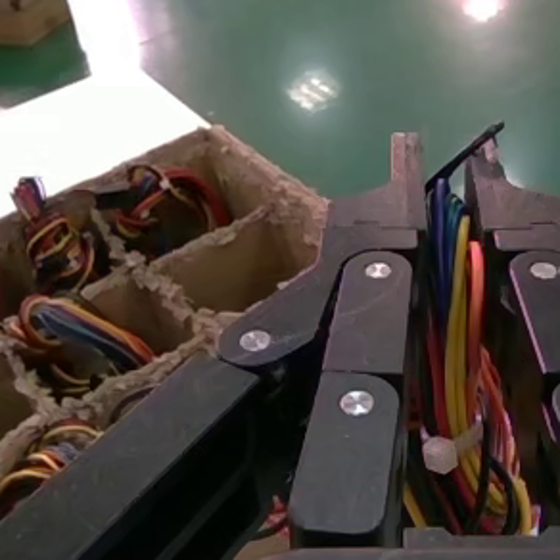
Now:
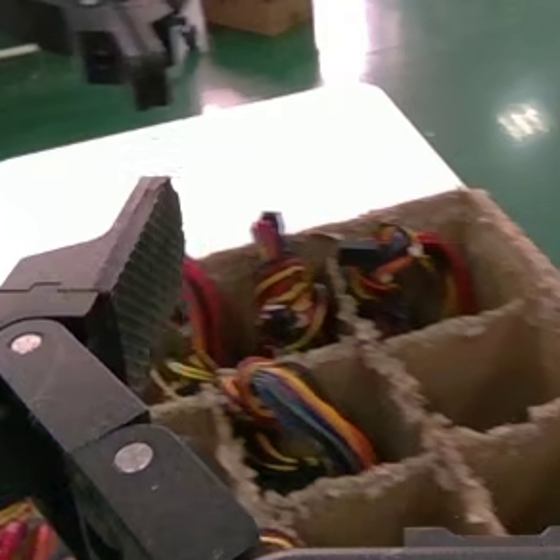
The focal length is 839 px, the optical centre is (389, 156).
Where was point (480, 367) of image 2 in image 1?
[241, 269]
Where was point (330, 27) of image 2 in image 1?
[92, 27]
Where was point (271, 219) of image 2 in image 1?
[29, 183]
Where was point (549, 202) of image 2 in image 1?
[338, 154]
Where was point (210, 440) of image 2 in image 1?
[6, 380]
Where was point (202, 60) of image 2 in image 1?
out of view
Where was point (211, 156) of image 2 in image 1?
out of view
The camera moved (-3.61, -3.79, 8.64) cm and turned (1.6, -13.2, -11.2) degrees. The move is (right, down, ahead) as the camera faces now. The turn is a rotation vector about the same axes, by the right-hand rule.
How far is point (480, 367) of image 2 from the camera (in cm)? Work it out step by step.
In image 1: (241, 269)
Lens distortion: small
Corrected for the turn = (241, 269) rotated by (-1.6, 13.2, 11.2) degrees = (413, 279)
Disparity in y = 279 - 367 = -88 px
Pixels from centre = 279 - 156 = 123 px
Depth = (focal length × move down - pixels from centre × move ahead) / disparity = (839 × (-3.79) - 123 × 8.64) / (-88) = (-3179.81 - 1062.72) / (-88) = -4242.53 / (-88) = 48.2 cm
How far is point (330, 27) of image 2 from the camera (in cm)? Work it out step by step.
In image 1: (92, 27)
Lens distortion: small
Corrected for the turn = (92, 27) rotated by (-1.6, 13.2, 11.2) degrees = (322, 22)
Disparity in x = 322 - 330 = -8 px, too small to triangulate
Estimated depth ≈ 339.2 cm
